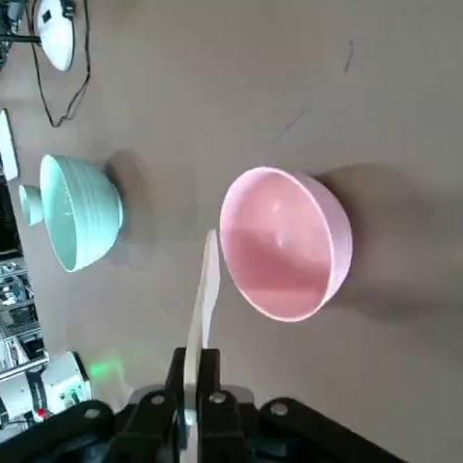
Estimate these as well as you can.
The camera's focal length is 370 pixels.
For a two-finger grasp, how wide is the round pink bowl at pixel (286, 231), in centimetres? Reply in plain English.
To grasp the round pink bowl at pixel (286, 231), the gripper must open about 11.8 centimeters.
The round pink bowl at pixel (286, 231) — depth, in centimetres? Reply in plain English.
The range from the camera to the round pink bowl at pixel (286, 231) is 32.4 centimeters.
